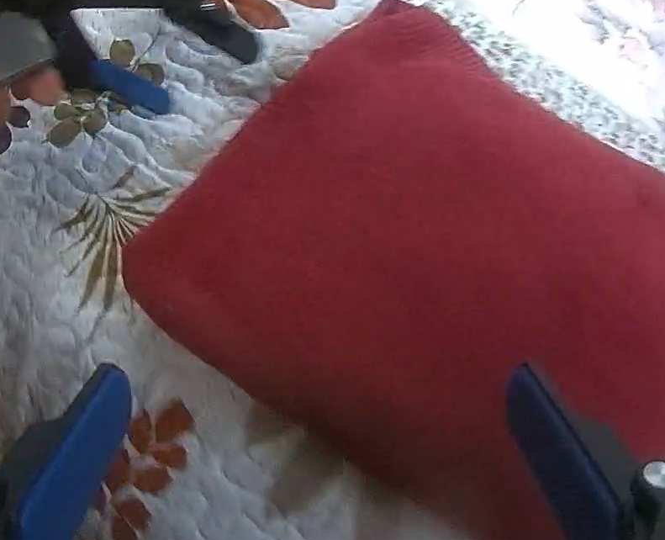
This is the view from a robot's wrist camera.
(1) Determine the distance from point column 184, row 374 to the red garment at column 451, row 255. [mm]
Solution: 157 millimetres
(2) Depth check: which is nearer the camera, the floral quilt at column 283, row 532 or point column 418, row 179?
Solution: the floral quilt at column 283, row 532
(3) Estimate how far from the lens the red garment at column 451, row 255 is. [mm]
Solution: 271 millimetres
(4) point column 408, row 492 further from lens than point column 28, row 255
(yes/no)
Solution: no
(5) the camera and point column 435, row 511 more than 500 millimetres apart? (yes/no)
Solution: no
